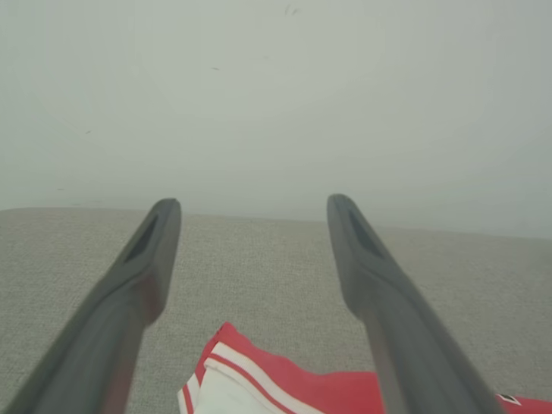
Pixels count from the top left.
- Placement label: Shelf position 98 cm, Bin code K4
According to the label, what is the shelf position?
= The shelf position is 98 cm.
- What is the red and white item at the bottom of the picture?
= A piece of fabric
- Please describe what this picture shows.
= The picture shows two dark gripper fingers over a grey surface with red and white fabric lying at the bottom and a plain pale wall behind.
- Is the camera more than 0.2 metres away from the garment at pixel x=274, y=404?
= yes
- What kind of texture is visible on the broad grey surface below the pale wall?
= The grey surface has a fine, speckled texture.
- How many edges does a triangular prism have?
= Nine edges
